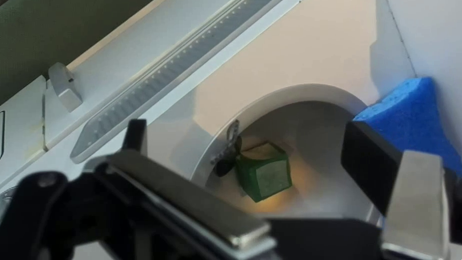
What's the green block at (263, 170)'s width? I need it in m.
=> I'd put it at 0.042 m.
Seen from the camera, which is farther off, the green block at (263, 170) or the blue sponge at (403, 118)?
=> The green block.
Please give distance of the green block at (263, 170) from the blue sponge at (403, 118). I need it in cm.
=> The distance is about 10.0 cm.
